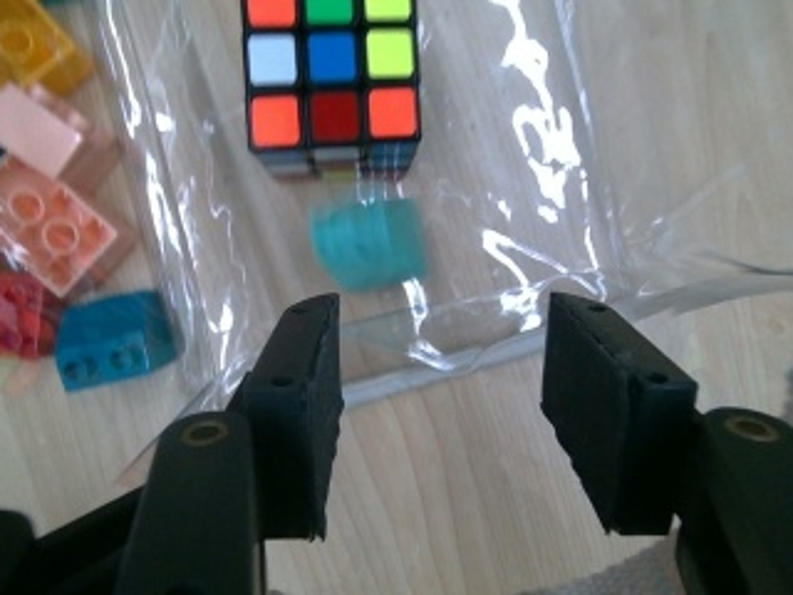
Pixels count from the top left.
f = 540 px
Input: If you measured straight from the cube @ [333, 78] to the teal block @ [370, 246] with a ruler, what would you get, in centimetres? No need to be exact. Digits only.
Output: 7
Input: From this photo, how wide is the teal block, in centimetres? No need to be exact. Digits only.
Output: 5
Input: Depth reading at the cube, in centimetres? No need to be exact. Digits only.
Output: 17
